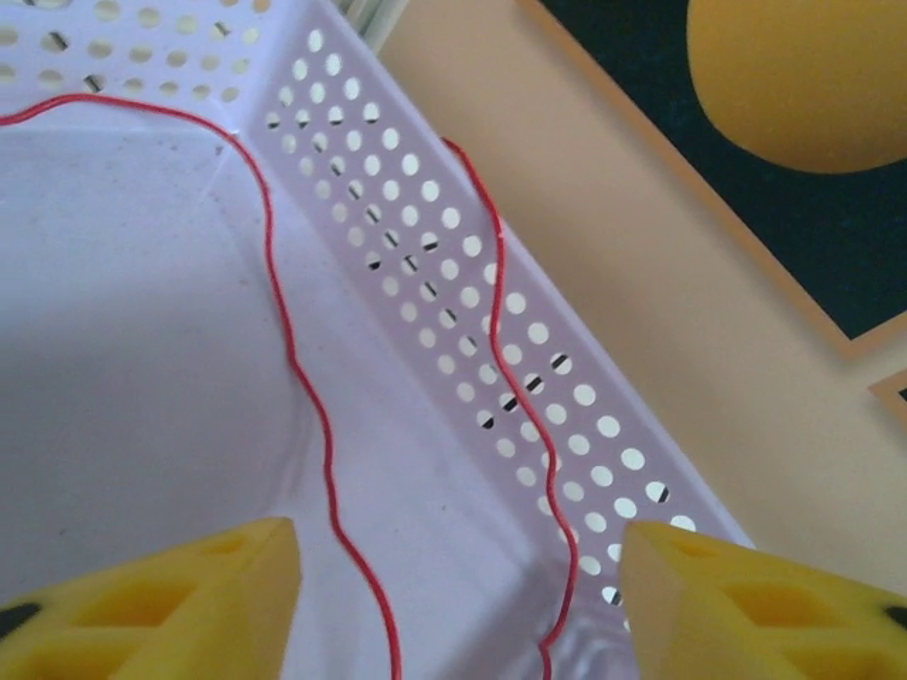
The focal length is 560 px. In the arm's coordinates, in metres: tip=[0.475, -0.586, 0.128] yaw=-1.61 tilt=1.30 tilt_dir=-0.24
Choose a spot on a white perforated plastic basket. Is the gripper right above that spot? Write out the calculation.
White perforated plastic basket: at (159, 425)
Going straight down, the gripper lands at: (241, 678)
Gap right in the picture ≈ -0.046 m
Gap up in the picture ≈ 0.065 m
Picture right, in the arm's axes = (cos(yaw), sin(yaw)) = (cos(-1.61), sin(-1.61)) = (-0.039, -0.999)
Picture up, in the arm's axes = (-sin(yaw), cos(yaw)) = (0.999, -0.039)
Move = gap right * picture right + gap up * picture up = -0.046 * (-0.039, -0.999) + 0.065 * (0.999, -0.039) = (0.067, 0.043) m
Target = tip + move = (0.475, -0.586) + (0.067, 0.043) = (0.542, -0.543) m
Distance to move = sqrt(0.067^2 + 0.043^2) = 0.080 m
Lined up (within 0.02 m)? 0.080 >= 0.02, so no
